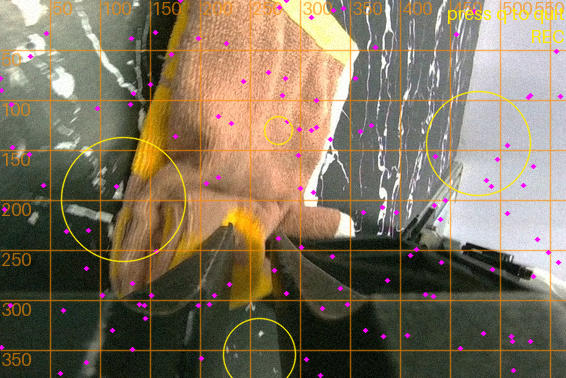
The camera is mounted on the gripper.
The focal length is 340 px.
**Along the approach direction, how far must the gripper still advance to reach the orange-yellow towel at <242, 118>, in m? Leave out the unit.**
0.029

